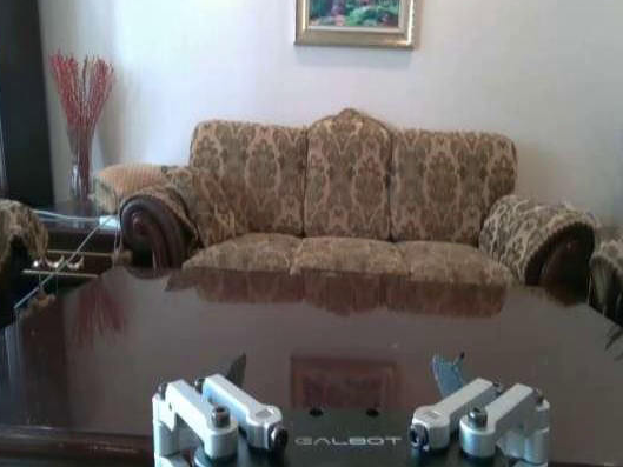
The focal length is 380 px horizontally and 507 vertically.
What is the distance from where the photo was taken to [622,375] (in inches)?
35.04

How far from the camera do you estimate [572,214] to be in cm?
170.5

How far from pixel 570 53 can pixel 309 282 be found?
2312 mm

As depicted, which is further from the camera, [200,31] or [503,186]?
[200,31]

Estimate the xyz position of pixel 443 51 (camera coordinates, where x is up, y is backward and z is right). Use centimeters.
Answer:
(93.1, -260.3, 89.5)

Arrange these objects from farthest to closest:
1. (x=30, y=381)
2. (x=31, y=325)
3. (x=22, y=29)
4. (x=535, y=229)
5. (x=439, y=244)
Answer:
(x=22, y=29) → (x=439, y=244) → (x=535, y=229) → (x=31, y=325) → (x=30, y=381)

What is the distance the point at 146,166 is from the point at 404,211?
1671 mm

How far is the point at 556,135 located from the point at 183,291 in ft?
8.444

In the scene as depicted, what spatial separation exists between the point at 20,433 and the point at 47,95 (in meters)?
2.775

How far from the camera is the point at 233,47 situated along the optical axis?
2.691 m

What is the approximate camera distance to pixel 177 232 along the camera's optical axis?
6.321 ft

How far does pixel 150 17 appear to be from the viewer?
2.699m

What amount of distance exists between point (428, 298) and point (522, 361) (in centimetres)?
41.6

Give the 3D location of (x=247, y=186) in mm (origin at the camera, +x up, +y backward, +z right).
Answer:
(224, -2437, -404)

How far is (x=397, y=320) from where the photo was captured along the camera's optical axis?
3.745 feet

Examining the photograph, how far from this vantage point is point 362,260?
1.868 metres

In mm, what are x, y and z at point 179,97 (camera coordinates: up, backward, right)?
(734, -2757, -946)

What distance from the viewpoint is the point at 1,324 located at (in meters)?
1.422

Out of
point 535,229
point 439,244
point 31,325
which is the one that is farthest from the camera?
point 439,244

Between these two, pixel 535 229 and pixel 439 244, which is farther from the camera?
pixel 439 244

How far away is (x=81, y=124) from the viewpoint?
2.628m

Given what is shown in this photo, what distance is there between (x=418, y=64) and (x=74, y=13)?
243.1cm

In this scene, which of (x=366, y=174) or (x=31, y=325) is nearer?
(x=31, y=325)
